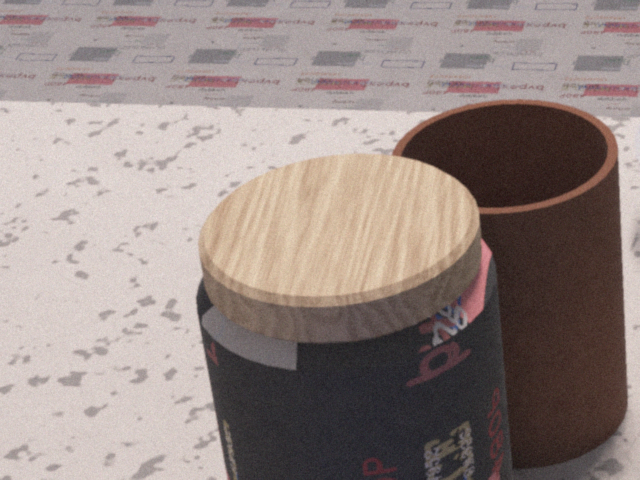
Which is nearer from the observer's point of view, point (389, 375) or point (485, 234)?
point (389, 375)

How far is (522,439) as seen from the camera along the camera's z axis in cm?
59.8

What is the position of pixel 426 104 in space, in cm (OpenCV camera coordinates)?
(13.2, -16.8, 238.8)

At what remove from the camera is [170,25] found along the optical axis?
2.67m

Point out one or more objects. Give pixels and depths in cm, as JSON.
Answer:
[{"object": "jar", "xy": [353, 325], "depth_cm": 49.7}]

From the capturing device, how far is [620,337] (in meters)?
0.60

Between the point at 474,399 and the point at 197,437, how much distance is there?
14.3 centimetres

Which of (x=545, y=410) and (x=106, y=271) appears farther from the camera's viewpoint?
(x=106, y=271)

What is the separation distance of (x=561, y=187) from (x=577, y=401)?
71 mm

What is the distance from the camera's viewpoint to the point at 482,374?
52.5 centimetres

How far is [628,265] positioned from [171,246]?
17.6 centimetres

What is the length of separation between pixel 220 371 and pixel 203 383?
14.1cm

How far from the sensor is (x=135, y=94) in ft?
8.22

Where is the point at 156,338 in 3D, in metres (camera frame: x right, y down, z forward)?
(-0.059, 0.035, 0.691)

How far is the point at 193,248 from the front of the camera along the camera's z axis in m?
0.74

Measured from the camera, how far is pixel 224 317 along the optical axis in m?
0.52

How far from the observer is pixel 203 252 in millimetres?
521

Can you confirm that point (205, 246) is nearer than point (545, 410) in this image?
Yes
